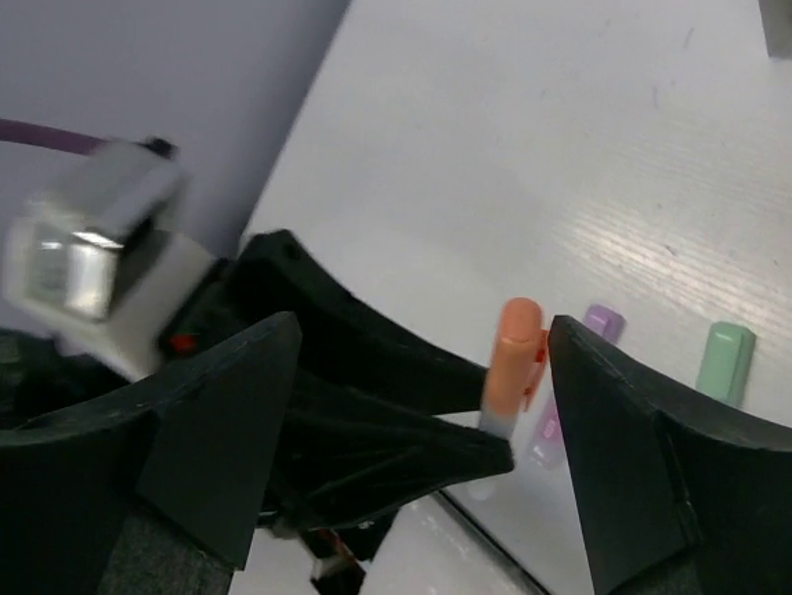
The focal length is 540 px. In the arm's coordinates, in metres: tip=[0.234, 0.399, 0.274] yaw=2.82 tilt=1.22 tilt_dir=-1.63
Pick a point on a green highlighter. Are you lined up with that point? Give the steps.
Green highlighter: at (723, 374)
Spot straight below the gripper: (666, 373)
Offset right in the picture ≈ 0.036 m
Offset up in the picture ≈ -0.003 m
Picture right, in the arm's axes = (cos(yaw), sin(yaw)) = (cos(2.82), sin(2.82)) = (-0.949, 0.316)
Picture up, in the arm's axes = (-sin(yaw), cos(yaw)) = (-0.316, -0.949)
Move = offset right · picture right + offset up · picture up = 0.036 · (-0.949, 0.316) + (-0.003) · (-0.316, -0.949) = (-0.033, 0.014) m
New position = tip + move = (0.234, 0.399) + (-0.033, 0.014) = (0.201, 0.413) m
Distance to move = √((-0.033)² + 0.014²) = 0.036 m
Lined up (within 0.02 m)? 0.036 ≥ 0.02, so no
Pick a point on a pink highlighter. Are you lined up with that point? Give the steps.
Pink highlighter: at (548, 446)
Spot straight below the gripper: (666, 373)
Offset right in the picture ≈ -0.084 m
Offset up in the picture ≈ -0.048 m
Picture right, in the arm's axes = (cos(yaw), sin(yaw)) = (cos(2.82), sin(2.82)) = (-0.949, 0.316)
Picture up, in the arm's axes = (-sin(yaw), cos(yaw)) = (-0.316, -0.949)
Move = offset right · picture right + offset up · picture up = -0.084 · (-0.949, 0.316) + (-0.048) · (-0.316, -0.949) = (0.095, 0.019) m
New position = tip + move = (0.234, 0.399) + (0.095, 0.019) = (0.329, 0.418) m
Distance to move = √(0.095² + 0.019²) = 0.097 m
Lined up (within 0.02 m)? 0.097 ≥ 0.02, so no
